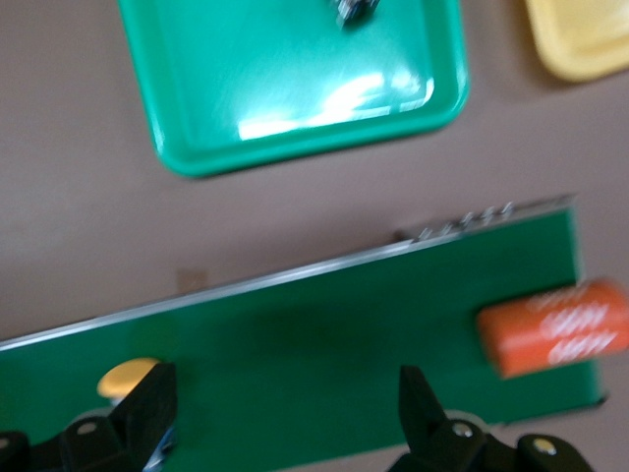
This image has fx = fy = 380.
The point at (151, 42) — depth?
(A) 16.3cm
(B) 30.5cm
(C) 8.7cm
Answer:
(B)
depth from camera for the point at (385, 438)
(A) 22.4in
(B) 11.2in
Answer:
(B)
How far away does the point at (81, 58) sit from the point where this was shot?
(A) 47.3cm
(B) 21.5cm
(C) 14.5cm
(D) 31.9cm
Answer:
(D)
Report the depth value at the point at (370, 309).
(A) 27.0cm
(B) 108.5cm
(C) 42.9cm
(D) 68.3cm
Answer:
(A)
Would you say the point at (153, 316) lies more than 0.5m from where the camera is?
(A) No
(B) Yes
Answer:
(A)
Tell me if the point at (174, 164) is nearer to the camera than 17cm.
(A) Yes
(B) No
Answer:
(B)
